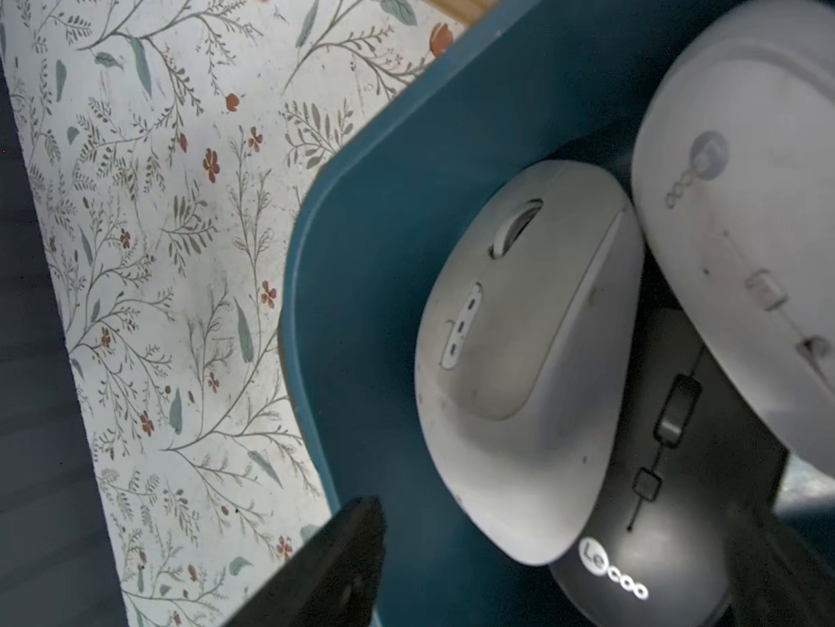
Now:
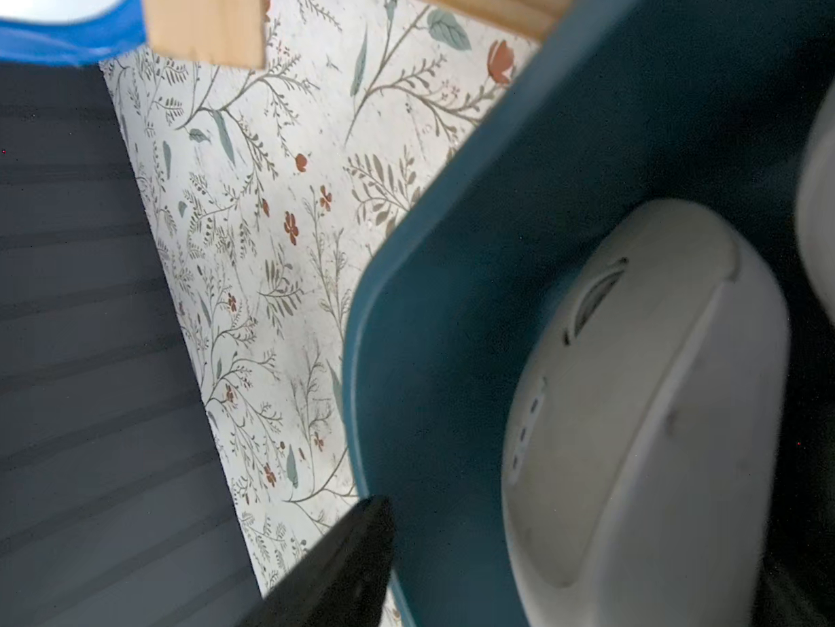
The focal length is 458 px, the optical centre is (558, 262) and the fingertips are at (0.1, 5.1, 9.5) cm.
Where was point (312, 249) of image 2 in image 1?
[233, 187]
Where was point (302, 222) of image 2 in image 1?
[225, 160]
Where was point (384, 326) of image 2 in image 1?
[323, 232]
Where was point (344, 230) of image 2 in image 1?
[271, 171]
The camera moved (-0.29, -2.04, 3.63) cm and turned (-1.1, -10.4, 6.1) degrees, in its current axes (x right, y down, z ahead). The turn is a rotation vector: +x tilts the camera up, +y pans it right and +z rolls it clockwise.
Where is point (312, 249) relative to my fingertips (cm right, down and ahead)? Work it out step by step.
In image 1: (233, 187)
Lens distortion: small, but non-square pixels can throw off triangulation
Depth ≈ 24.9 cm
Right of the camera = (x − centre x) × depth ÷ focal length = (312 − 558) × 24.9 ÷ 458 = -13.4 cm
Down from the camera = (y − centre y) × depth ÷ focal length = (249 − 262) × 24.9 ÷ 458 = -0.7 cm
Offset = (right, down, depth) − fingertips = (-13.4, -0.7, 24.9) − (0.1, 5.1, 9.5) = (-13.5, -5.8, 15.4) cm
Between the fingers? no
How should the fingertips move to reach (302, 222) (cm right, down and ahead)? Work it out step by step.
In image 1: (225, 160)
Lens distortion: small, but non-square pixels can throw off triangulation
Depth ≈ 25.2 cm
Right of the camera = (x − centre x) × depth ÷ focal length = (302 − 558) × 25.2 ÷ 458 = -14.1 cm
Down from the camera = (y − centre y) × depth ÷ focal length = (222 − 262) × 25.2 ÷ 458 = -2.2 cm
Offset = (right, down, depth) − fingertips = (-14.1, -2.2, 25.2) − (0.1, 5.1, 9.5) = (-14.2, -7.3, 15.7) cm
Between the fingers? no
